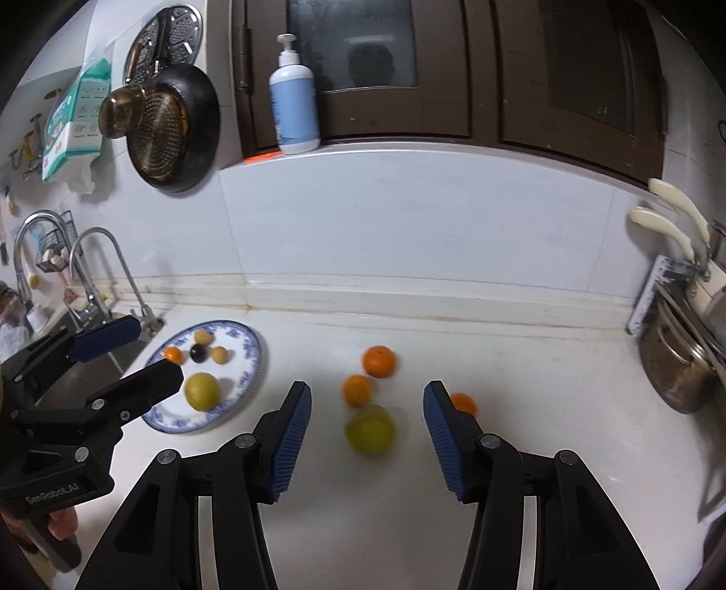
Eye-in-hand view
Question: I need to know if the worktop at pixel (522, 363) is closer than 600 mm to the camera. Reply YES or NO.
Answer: YES

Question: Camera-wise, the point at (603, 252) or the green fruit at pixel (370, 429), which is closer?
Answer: green fruit at pixel (370, 429)

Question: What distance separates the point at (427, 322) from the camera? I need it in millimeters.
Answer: 420

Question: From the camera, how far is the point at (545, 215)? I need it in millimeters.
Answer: 306

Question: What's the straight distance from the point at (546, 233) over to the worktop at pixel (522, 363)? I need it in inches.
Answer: 7.2

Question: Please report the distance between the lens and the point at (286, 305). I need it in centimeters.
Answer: 45.9

